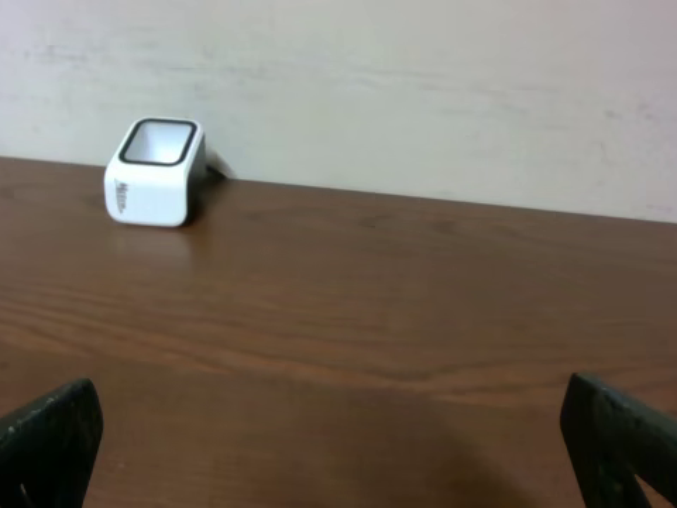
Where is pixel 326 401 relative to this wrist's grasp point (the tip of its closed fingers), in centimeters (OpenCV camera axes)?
(-0.5, 6.3, 20.9)

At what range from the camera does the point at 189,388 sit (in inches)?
11.94

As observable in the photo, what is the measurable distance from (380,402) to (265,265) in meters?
0.186

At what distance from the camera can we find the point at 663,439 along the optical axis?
2.75 inches

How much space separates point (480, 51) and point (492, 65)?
0.022 metres

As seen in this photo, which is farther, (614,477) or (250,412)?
(250,412)

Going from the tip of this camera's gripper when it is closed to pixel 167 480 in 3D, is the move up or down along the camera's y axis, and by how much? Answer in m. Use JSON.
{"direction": "down", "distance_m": 0.090}

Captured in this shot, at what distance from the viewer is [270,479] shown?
25.3 cm

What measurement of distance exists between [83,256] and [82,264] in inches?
0.59

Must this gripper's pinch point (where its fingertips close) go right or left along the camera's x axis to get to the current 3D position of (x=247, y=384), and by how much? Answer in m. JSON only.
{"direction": "left", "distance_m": 0.059}

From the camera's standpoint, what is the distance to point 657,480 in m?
0.072

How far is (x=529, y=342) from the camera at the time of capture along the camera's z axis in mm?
374

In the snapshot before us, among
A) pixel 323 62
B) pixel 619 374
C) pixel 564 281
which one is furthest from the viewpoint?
pixel 323 62

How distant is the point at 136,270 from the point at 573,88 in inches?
20.31

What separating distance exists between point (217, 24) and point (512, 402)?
1.630 feet

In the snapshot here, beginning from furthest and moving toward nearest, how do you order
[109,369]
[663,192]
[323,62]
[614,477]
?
[663,192]
[323,62]
[109,369]
[614,477]

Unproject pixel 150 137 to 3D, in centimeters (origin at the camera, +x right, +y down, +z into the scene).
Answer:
(-20.7, -12.8, 49.6)

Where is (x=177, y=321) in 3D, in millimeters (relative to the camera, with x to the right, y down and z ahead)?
(-128, 53, 359)

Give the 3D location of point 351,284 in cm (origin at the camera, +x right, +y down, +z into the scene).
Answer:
(1.2, 2.8, 42.5)

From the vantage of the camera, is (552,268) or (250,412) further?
(552,268)

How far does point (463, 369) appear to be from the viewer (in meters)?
0.342

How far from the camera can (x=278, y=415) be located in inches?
11.48

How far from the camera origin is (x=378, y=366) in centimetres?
33.7

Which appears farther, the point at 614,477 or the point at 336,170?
the point at 336,170

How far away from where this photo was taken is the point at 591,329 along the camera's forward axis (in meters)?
0.396

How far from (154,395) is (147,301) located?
10.5 cm

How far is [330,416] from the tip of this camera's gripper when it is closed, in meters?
0.211
